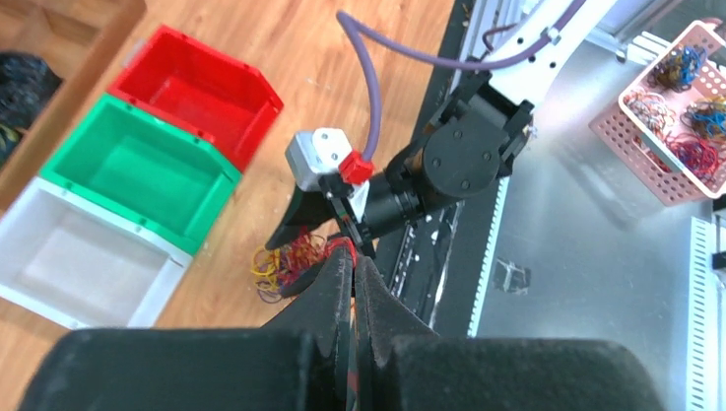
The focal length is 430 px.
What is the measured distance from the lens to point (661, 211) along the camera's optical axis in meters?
0.719

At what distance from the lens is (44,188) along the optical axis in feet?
1.466

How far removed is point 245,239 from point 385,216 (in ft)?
0.820

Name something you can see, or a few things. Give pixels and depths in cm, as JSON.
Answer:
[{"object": "pink basket", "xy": [685, 100], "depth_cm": 79.0}]

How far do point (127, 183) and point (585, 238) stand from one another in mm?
670

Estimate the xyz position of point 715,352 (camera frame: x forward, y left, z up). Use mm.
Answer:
(657, -541, -226)

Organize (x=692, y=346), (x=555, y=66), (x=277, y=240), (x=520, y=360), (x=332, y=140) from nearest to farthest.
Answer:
1. (x=520, y=360)
2. (x=332, y=140)
3. (x=555, y=66)
4. (x=277, y=240)
5. (x=692, y=346)

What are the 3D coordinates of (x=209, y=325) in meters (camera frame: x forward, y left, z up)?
(0.514, 0.188, -0.147)

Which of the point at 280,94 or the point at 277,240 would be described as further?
the point at 280,94

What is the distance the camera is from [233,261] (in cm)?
54.4

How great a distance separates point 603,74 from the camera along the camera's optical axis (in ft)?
2.596

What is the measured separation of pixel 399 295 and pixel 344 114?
0.279m

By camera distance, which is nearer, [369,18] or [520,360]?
[520,360]

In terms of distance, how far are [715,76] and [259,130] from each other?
0.829 m

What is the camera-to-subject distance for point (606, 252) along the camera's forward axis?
0.669 metres

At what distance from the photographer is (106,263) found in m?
0.508

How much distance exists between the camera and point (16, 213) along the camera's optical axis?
43.3 cm

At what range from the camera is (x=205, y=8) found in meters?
0.651
